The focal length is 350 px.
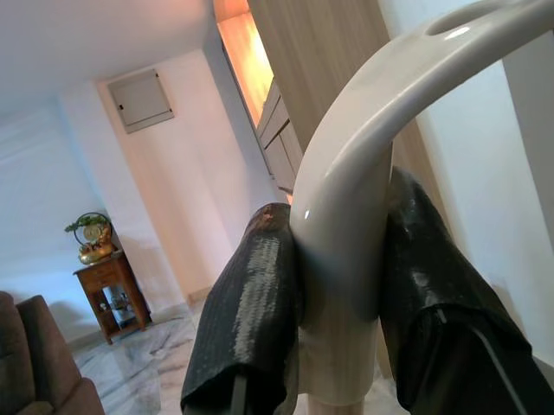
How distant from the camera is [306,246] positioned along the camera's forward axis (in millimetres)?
71

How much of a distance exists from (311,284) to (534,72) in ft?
3.373

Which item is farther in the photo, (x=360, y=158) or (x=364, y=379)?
(x=364, y=379)

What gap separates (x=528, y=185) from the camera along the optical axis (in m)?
0.901

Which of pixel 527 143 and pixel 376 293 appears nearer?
pixel 376 293

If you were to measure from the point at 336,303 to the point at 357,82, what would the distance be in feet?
0.154

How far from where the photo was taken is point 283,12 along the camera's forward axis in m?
1.200

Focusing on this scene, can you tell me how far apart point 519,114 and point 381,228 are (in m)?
1.001

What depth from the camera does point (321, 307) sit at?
0.261ft

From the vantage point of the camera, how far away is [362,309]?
0.079 m

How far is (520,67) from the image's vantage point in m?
0.838

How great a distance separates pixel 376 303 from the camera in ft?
0.260

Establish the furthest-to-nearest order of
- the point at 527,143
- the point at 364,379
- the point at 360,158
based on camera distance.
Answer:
the point at 527,143 > the point at 364,379 > the point at 360,158

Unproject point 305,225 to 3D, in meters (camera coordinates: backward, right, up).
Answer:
(-0.070, 0.005, -0.005)

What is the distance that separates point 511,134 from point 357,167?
1.035 m

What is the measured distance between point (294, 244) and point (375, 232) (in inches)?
0.64

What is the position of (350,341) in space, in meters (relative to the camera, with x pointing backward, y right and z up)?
(-0.086, 0.018, -0.034)

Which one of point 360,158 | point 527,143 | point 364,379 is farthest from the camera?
point 527,143

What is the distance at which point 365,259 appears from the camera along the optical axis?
0.071 metres

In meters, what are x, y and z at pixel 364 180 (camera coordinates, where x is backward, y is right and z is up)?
(-0.064, 0.016, 0.004)

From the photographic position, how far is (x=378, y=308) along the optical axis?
0.264 feet
